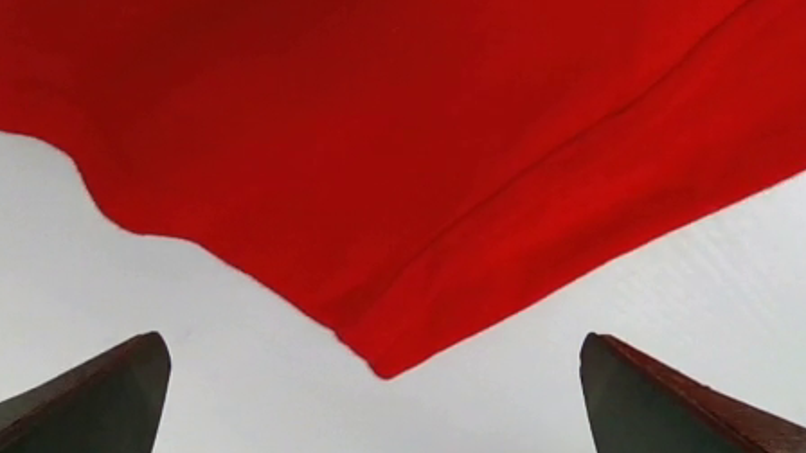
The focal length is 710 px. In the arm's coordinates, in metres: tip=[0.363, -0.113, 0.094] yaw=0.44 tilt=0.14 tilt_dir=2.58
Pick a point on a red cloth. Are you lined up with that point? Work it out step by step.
Red cloth: at (420, 71)
Going straight down, the gripper lands at: (393, 137)
Offset right in the image: about 0.007 m
Offset up in the image: about 0.022 m
Image right, in the arm's axes = (cos(yaw), sin(yaw)) = (cos(0.44), sin(0.44)) = (0.905, 0.426)
Image up, in the arm's axes = (-sin(yaw), cos(yaw)) = (-0.426, 0.905)
Move = offset right * image right + offset up * image up = 0.007 * (0.905, 0.426) + 0.022 * (-0.426, 0.905) = (-0.003, 0.023) m
New position = tip + move = (0.363, -0.113) + (-0.003, 0.023) = (0.360, -0.090) m
Length of the move = sqrt((-0.003)^2 + 0.023^2) = 0.023 m
Lined up (within 0.02 m)? 0.023 >= 0.02, so no
